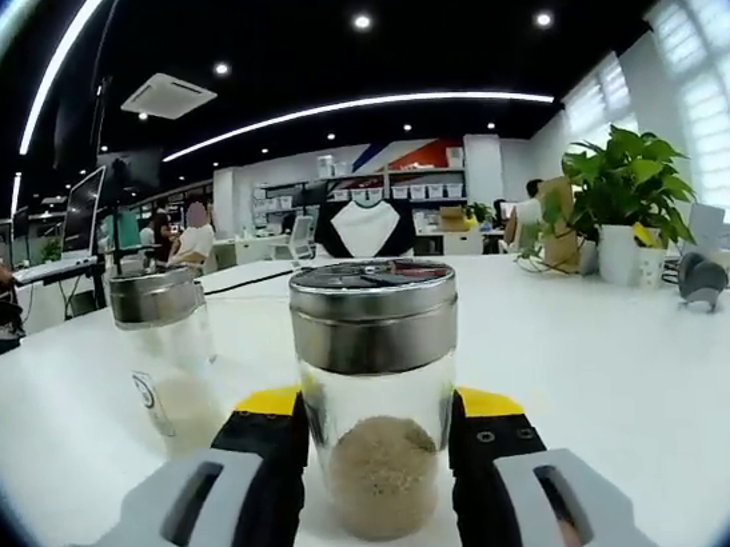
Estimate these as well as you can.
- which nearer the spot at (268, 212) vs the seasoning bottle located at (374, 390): the seasoning bottle located at (374, 390)
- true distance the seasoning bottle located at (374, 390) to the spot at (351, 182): 5.34 m
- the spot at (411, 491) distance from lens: 0.09 m
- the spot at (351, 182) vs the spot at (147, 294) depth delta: 5.00 m
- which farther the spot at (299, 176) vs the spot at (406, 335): the spot at (299, 176)
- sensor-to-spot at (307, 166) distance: 5.33 m
